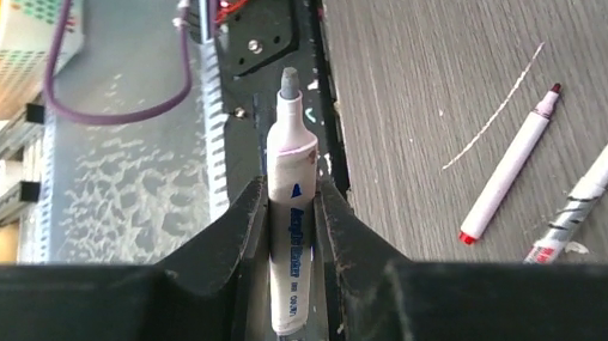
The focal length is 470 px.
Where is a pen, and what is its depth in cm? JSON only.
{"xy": [476, 221], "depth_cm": 23.1}
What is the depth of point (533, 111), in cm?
22.1
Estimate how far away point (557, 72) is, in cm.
22.2
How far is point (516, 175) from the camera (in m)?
0.226
